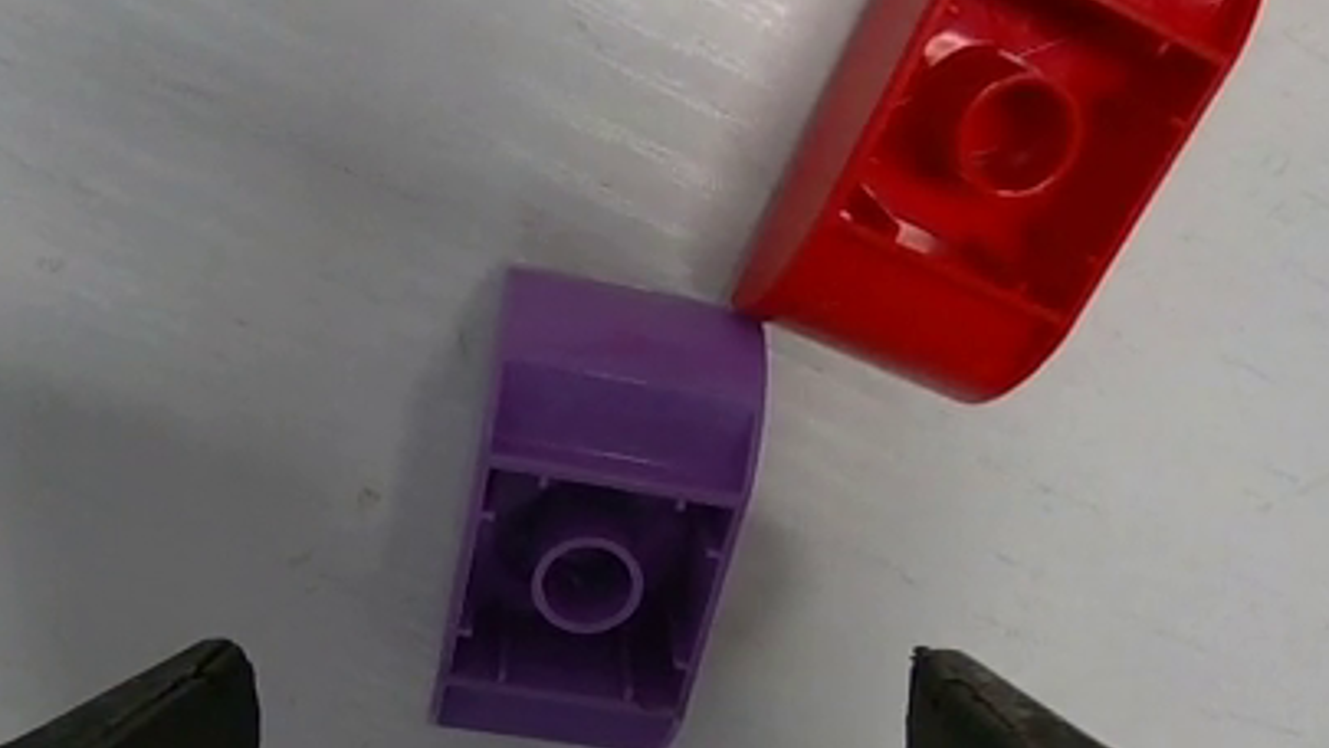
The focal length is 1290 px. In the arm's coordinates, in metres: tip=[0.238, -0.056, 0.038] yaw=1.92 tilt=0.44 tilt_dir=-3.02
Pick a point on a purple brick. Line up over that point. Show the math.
Purple brick: pixel (615, 483)
Going straight down, the gripper lands at: (570, 634)
Error right in the image ≈ 0.005 m
Error up in the image ≈ 0.023 m
Image right, in the arm's axes = (cos(yaw), sin(yaw)) = (cos(1.92), sin(1.92)) = (-0.342, 0.940)
Image up, in the arm's axes = (-sin(yaw), cos(yaw)) = (-0.940, -0.342)
Move = error right * image right + error up * image up = 0.005 * (-0.342, 0.940) + 0.023 * (-0.940, -0.342) = (-0.023, -0.003) m
Target = tip + move = (0.238, -0.056) + (-0.023, -0.003) = (0.215, -0.059) m
Distance to move = sqrt((-0.023)^2 + (-0.003)^2) = 0.023 m
Lined up to begin with (within 0.02 m)? 0.023 >= 0.02, so no
